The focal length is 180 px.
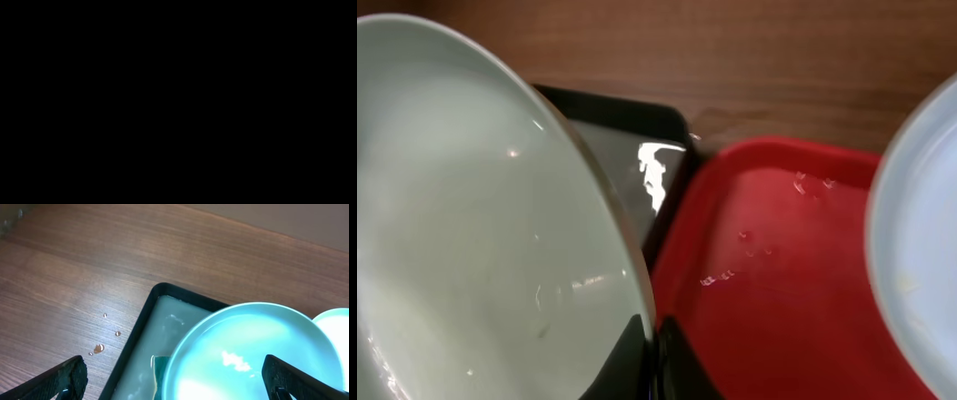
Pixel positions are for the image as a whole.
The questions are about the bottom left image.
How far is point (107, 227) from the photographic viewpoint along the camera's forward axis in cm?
45.1

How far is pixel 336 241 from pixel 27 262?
0.727 metres

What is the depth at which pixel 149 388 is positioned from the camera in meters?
0.301

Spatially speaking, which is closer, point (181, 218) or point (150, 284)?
point (150, 284)

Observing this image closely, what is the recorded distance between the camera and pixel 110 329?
0.343 m

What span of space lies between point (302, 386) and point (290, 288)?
402 millimetres

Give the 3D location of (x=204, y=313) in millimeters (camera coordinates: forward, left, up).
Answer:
(360, -61, -23)

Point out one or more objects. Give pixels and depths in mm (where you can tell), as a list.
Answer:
- plate (251, 351)
- green-yellow sponge (159, 374): 303 mm
- wet black tray (143, 320): 332 mm

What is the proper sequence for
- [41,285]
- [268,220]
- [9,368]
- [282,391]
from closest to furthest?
[282,391], [9,368], [41,285], [268,220]

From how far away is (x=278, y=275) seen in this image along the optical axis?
41.2 centimetres

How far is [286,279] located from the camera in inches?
16.06

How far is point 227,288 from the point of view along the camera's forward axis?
391 mm

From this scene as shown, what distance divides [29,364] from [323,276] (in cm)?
64.3

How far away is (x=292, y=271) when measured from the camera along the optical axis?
419mm

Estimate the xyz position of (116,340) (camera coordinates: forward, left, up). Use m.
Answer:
(0.335, 0.110, -0.072)

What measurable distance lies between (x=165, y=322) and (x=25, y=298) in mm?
293

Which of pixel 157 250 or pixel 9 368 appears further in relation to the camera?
pixel 157 250

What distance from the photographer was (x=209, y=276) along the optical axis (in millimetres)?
402
